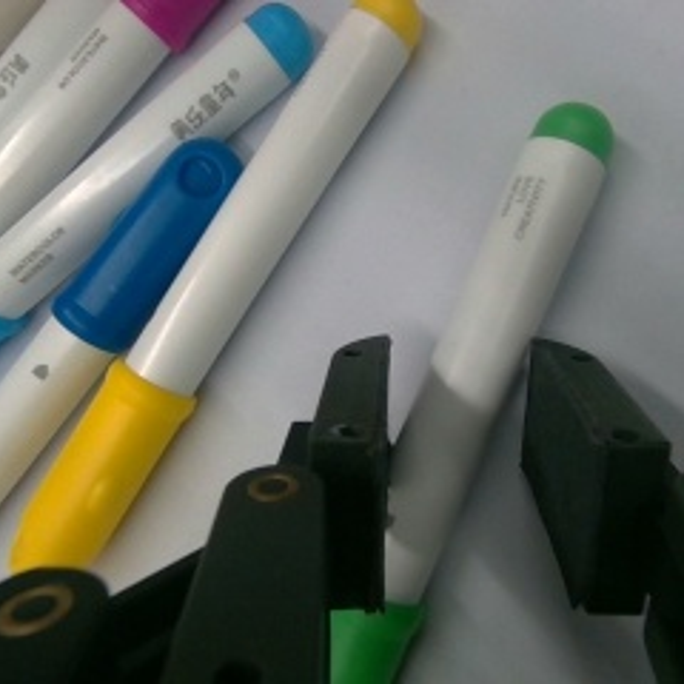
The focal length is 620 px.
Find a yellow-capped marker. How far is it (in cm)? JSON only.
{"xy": [98, 474], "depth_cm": 11.9}
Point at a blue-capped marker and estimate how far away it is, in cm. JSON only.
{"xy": [104, 306], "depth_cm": 12.4}
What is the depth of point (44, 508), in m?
0.120
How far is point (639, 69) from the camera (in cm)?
11.7
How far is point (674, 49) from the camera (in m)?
0.116
